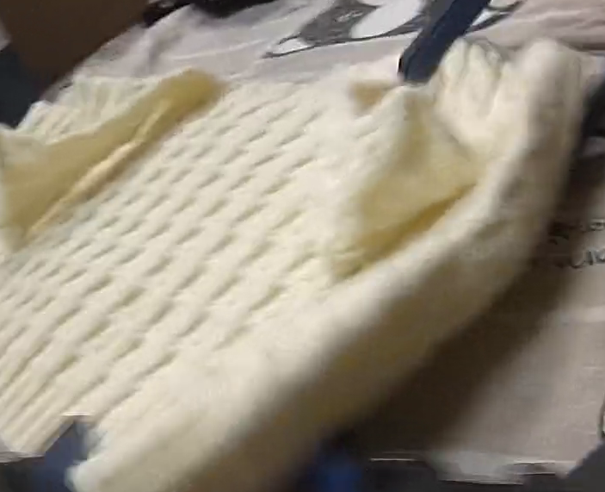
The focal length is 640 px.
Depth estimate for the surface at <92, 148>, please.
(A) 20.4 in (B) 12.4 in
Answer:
B
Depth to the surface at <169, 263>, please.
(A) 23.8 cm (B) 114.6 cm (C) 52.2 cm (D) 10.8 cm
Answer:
A
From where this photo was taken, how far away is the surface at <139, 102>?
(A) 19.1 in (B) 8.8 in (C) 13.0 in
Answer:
C
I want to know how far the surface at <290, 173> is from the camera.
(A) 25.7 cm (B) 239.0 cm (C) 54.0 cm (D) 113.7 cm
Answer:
A
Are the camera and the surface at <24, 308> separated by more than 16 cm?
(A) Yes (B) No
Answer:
A
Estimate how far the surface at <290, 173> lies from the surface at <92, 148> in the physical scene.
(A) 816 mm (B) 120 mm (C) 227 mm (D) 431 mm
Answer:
B
